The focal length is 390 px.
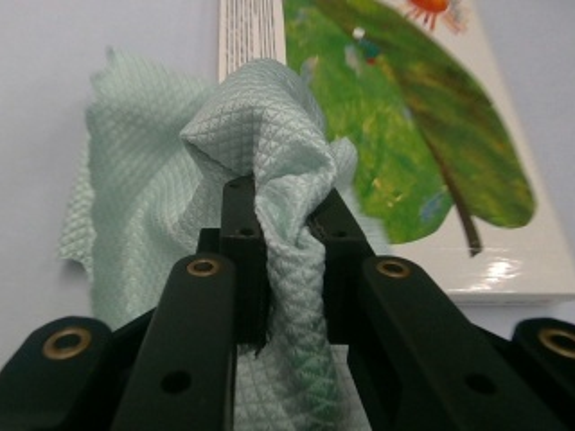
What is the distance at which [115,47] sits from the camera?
6.65 inches

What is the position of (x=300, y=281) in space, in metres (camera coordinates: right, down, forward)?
(0.002, 0.012, 0.074)

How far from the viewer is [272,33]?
0.564 feet

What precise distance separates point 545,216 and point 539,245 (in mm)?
13

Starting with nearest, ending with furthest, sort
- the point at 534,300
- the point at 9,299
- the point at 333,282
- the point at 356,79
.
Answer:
the point at 333,282, the point at 9,299, the point at 534,300, the point at 356,79

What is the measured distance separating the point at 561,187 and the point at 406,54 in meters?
0.09

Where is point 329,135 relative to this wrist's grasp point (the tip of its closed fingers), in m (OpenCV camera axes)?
(0.016, -0.037, 0.040)

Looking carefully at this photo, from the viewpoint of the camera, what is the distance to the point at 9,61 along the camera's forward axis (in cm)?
15.6

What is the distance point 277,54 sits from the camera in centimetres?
16.7

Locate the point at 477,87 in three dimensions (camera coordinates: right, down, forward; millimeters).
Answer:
(83, -57, 179)

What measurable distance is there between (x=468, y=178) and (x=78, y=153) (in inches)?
5.98

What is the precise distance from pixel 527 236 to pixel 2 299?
186 millimetres

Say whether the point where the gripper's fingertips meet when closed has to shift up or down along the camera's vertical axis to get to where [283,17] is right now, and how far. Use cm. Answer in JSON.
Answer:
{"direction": "up", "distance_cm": 9.7}

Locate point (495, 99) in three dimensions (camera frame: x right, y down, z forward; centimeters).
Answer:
(9.0, -5.1, 17.8)

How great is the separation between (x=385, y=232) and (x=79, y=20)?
16.6cm

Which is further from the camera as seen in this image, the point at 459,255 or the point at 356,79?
the point at 356,79

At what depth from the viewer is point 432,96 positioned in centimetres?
17.2

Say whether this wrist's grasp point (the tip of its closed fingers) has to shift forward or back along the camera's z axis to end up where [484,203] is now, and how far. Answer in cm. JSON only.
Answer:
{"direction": "forward", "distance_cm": 3.9}

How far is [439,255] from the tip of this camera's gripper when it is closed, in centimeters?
5.9

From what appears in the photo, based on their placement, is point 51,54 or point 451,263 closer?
point 451,263

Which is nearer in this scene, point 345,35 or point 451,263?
point 451,263

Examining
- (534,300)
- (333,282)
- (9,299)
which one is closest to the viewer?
(333,282)

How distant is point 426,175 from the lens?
153 millimetres

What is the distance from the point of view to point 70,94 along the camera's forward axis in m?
0.16

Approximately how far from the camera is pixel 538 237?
0.15 metres

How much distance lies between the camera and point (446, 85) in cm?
17.6
